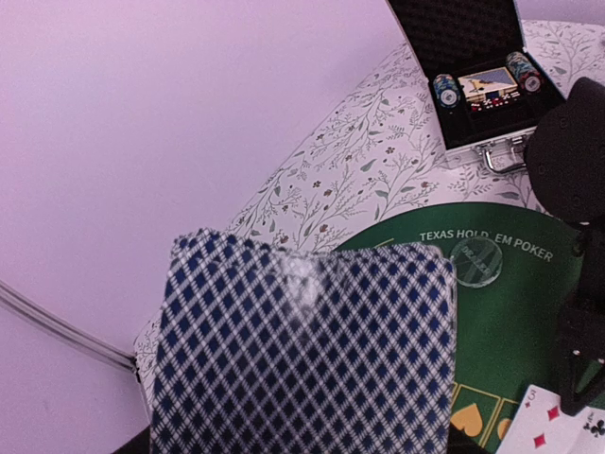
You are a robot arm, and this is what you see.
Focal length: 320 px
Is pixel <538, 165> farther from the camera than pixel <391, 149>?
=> no
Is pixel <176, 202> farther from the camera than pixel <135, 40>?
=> yes
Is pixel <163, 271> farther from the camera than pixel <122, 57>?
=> yes
